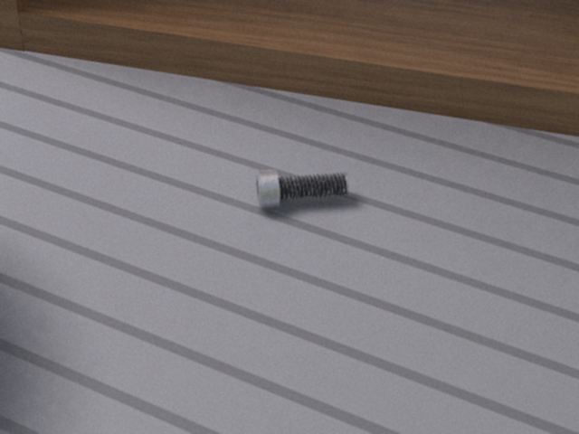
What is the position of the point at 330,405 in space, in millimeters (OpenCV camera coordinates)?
(11, 49, 277)

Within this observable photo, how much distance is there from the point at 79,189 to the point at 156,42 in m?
0.081

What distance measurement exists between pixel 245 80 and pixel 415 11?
0.241 feet

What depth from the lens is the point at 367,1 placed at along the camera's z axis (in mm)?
426

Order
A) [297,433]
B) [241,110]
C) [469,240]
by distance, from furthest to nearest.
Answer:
[241,110] → [469,240] → [297,433]

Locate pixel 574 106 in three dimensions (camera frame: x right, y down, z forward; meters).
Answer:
(0.100, -0.039, 0.373)

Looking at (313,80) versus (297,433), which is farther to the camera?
(313,80)

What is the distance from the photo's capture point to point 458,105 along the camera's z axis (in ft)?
1.266

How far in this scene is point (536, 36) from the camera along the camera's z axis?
403 mm

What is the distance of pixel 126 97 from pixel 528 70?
0.148 meters

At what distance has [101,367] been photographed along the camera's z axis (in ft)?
0.943

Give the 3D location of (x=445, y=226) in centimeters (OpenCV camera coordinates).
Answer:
(4.9, 0.3, 33.8)

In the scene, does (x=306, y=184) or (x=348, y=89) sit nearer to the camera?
(x=306, y=184)

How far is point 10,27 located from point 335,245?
0.175 metres

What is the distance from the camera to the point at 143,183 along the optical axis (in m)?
0.355

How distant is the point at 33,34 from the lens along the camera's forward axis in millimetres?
421

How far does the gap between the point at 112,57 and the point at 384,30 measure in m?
0.106

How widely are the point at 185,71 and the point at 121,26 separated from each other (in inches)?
1.16

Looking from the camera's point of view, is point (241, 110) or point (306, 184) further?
point (241, 110)

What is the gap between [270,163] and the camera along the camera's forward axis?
1.198ft

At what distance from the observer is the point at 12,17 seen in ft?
1.372

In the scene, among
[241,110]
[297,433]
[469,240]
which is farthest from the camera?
[241,110]

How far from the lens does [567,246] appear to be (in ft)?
1.083
